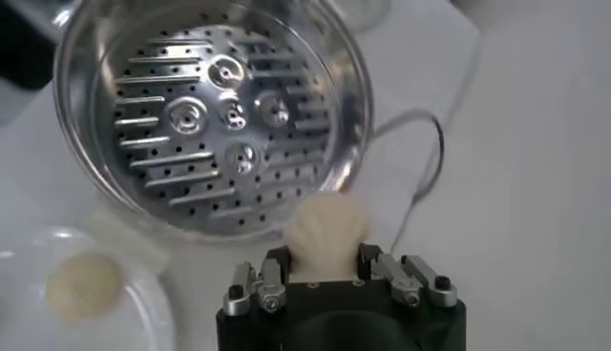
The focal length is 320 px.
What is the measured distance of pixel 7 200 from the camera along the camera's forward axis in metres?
0.398

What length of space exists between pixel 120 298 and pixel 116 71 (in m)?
0.294

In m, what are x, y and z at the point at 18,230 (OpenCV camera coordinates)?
(-0.359, 0.060, 0.386)

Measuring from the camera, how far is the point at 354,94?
1.207ft

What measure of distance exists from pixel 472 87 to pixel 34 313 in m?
0.814

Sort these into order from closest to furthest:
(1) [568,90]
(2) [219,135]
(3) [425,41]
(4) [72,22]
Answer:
(4) [72,22] → (2) [219,135] → (1) [568,90] → (3) [425,41]

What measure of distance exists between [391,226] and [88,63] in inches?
20.29

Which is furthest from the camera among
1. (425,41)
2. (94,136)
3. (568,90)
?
(425,41)

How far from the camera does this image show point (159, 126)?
1.124 ft

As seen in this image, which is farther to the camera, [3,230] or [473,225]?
[473,225]

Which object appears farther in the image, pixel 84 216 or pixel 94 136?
pixel 84 216

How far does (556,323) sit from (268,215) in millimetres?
626

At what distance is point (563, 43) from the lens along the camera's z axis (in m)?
0.579

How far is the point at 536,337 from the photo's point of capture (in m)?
0.592

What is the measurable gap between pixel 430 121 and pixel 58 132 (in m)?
0.645

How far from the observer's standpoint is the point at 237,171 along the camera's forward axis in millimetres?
365

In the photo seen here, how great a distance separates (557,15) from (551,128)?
0.684ft

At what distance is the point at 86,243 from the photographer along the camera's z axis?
1.346 ft

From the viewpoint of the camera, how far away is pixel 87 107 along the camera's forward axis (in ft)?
0.987

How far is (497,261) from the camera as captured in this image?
0.591 metres

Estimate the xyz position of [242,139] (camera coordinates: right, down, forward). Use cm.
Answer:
(-7.7, -4.9, 36.8)

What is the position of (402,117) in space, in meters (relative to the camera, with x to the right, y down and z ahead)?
(0.191, -0.129, 0.635)

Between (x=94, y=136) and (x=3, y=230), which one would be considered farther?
(x=3, y=230)
